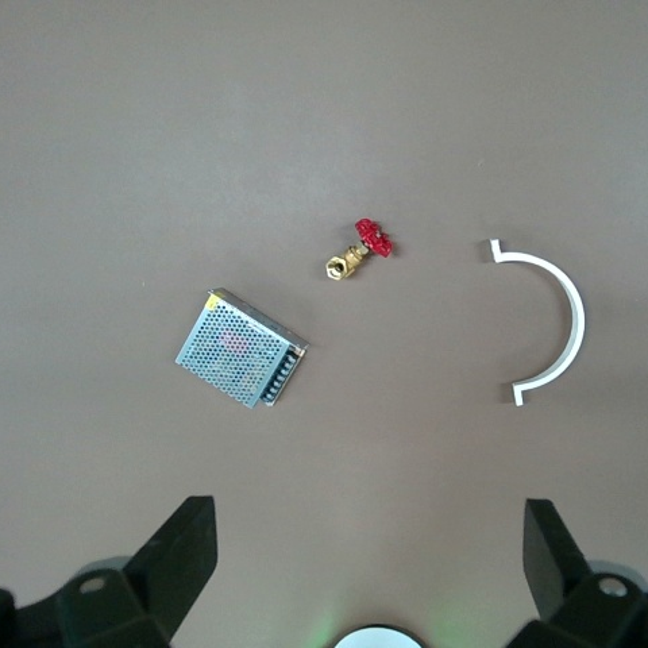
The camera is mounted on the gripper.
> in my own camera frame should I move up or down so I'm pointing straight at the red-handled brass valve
up
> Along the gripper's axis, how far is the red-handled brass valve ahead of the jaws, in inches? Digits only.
17.0
